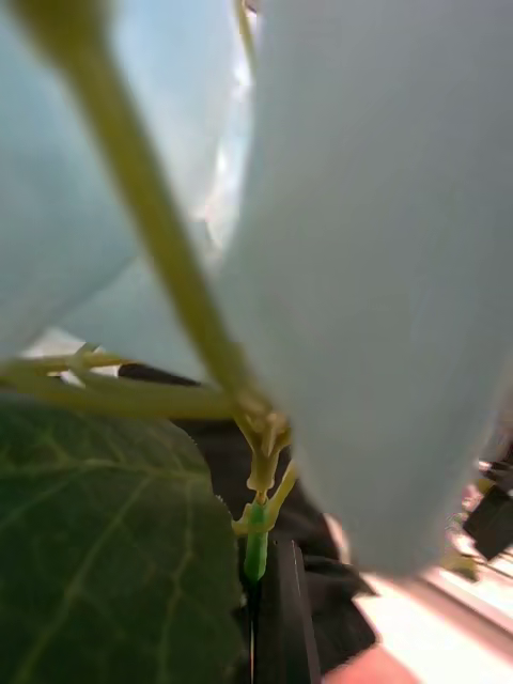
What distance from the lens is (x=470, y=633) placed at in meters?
0.547

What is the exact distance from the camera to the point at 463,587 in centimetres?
59.4

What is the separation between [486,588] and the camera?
24.28 inches

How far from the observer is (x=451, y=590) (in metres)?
0.585

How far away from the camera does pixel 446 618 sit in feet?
1.841

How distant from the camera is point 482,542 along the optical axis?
0.392m

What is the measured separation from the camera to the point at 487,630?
0.557 m
